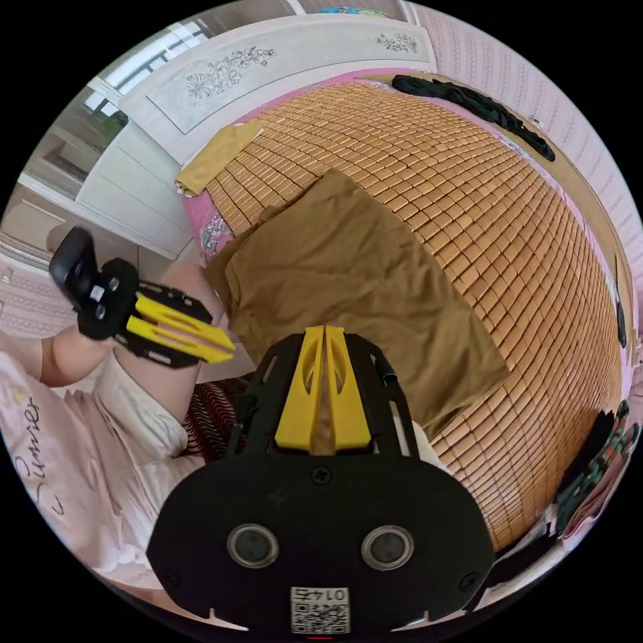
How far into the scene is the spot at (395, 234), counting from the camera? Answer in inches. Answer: 11.0 inches from the camera.
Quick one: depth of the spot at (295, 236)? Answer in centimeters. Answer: I'd estimate 32.3 centimeters.
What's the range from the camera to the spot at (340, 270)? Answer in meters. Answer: The spot at (340, 270) sits about 0.301 meters away.
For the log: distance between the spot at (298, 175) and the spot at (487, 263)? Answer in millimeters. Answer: Close to 468 millimeters.
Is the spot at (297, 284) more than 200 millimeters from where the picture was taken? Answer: yes
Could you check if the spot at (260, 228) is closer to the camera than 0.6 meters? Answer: yes
